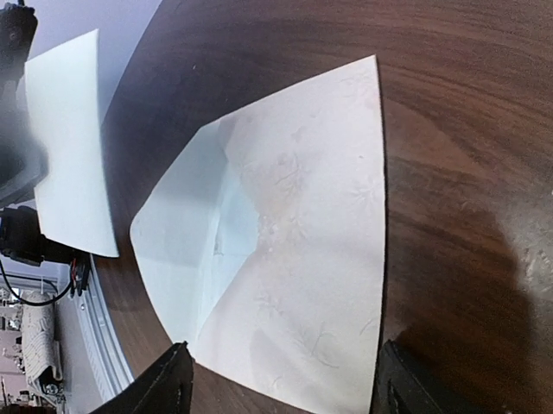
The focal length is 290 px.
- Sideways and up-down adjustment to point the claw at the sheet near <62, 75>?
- 10.3 centimetres to the left / 10.2 centimetres up
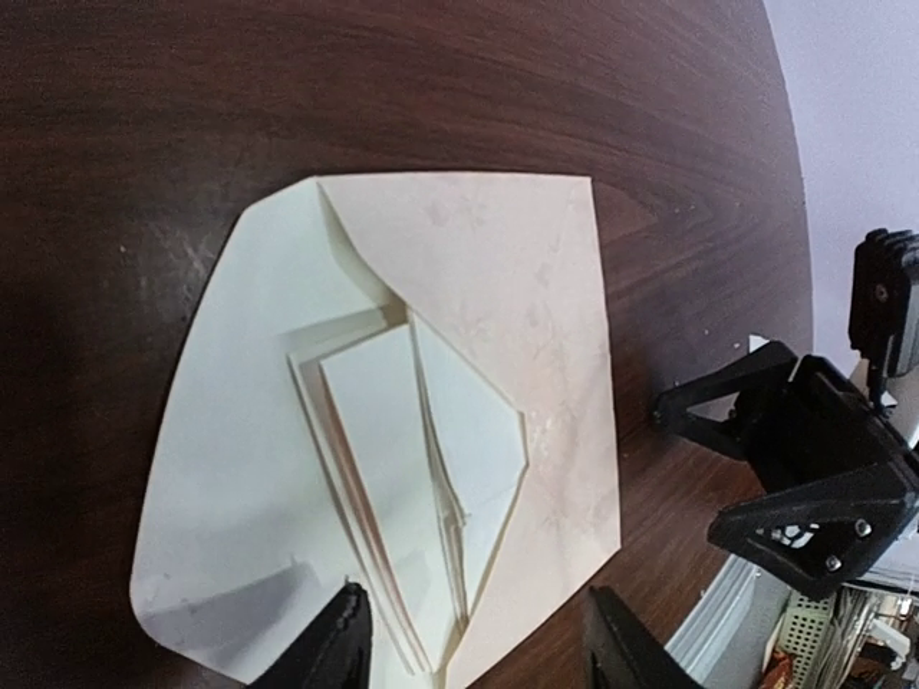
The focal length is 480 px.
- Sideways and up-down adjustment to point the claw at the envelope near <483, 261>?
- 0.1 centimetres to the right / 5.5 centimetres up
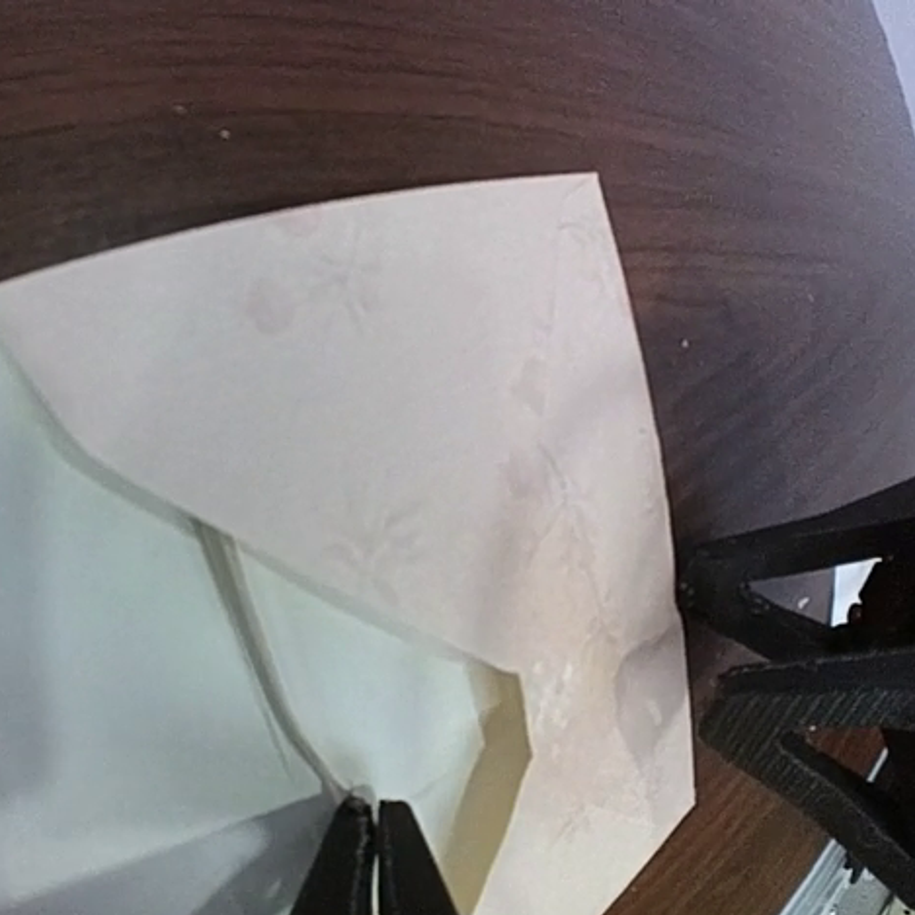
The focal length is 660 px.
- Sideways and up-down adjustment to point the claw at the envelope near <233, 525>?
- 1.8 centimetres to the left / 5.0 centimetres up
